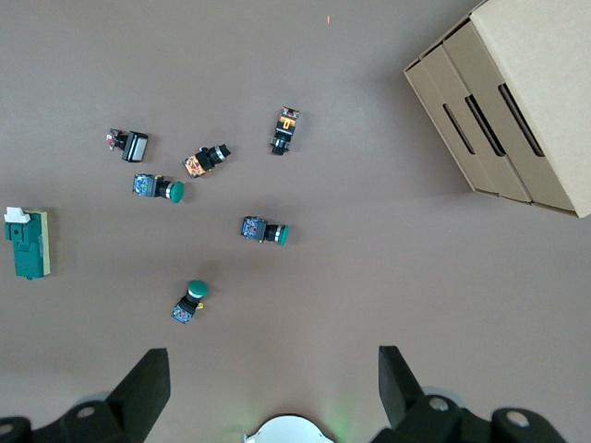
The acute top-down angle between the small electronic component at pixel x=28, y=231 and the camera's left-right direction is 85°.
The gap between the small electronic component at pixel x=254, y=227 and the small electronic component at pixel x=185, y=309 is 0.12 m.
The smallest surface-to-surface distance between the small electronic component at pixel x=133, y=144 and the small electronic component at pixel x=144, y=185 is 0.02 m.
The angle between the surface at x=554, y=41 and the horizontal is 1°.
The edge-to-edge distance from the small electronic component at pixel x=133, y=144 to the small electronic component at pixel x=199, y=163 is 0.07 m.
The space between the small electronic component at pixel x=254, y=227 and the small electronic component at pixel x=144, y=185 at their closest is 0.11 m.
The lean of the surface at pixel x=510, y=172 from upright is 0°.
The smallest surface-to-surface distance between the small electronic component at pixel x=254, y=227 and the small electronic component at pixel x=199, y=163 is 0.10 m.
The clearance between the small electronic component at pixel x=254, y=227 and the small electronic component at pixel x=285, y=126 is 0.11 m.
